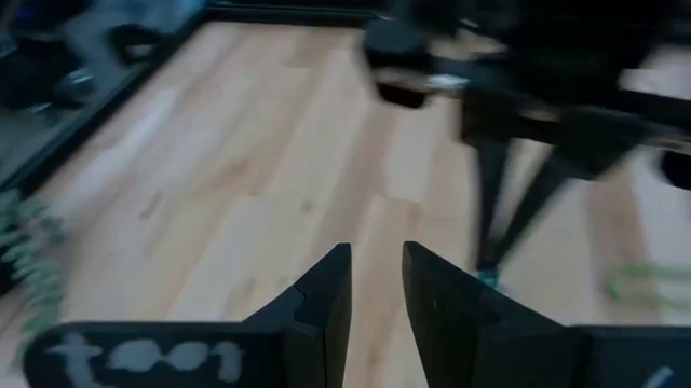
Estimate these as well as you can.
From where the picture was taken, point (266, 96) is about 44.0 centimetres away.
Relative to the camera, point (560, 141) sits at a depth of 13.8 centimetres.
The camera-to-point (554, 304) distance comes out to 25.2 centimetres.
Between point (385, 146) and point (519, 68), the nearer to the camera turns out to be point (519, 68).
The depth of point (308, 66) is 47.1 centimetres.
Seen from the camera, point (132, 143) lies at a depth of 41.0 centimetres.
